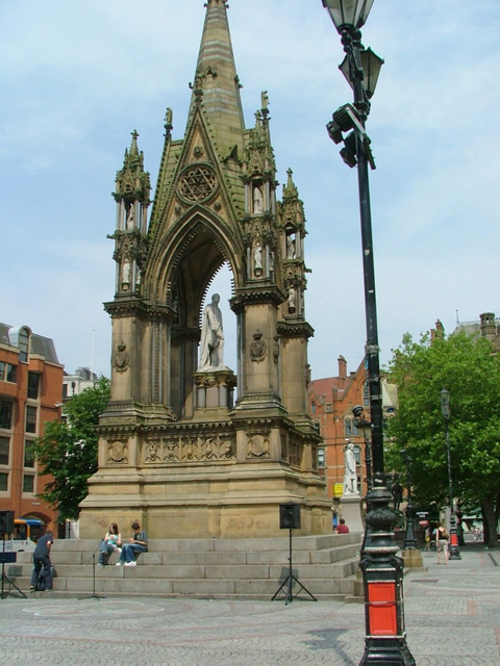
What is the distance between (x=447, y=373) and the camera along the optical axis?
145 ft

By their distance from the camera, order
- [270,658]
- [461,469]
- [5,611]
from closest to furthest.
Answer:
[270,658] → [5,611] → [461,469]

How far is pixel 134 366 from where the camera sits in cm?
2238

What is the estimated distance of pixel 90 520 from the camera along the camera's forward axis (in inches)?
826

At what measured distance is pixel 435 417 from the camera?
1718 inches

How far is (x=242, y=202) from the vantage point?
23.5 m

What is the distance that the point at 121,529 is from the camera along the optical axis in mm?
20750

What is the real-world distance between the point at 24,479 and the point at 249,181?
46850 millimetres

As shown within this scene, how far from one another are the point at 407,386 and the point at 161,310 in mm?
26990

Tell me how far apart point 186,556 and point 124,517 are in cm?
284

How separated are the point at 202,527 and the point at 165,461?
2153 millimetres

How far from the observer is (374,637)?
806cm

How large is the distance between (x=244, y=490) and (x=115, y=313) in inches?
260

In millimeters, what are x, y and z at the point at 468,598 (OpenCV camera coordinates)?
(4849, 5913, 17062)

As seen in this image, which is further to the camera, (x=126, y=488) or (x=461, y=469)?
(x=461, y=469)

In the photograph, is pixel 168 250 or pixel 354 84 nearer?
pixel 354 84

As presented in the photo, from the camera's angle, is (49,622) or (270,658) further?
(49,622)

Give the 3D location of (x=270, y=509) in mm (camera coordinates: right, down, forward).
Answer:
(518, 4505, 19594)

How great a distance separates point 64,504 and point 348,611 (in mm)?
34740

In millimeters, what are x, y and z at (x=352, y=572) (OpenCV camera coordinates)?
(2486, 5818, 18609)

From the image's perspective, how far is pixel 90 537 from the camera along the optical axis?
20.8m

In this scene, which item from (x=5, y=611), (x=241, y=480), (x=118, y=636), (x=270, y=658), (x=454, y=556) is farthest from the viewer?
(x=454, y=556)

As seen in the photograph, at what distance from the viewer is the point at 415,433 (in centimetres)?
4516
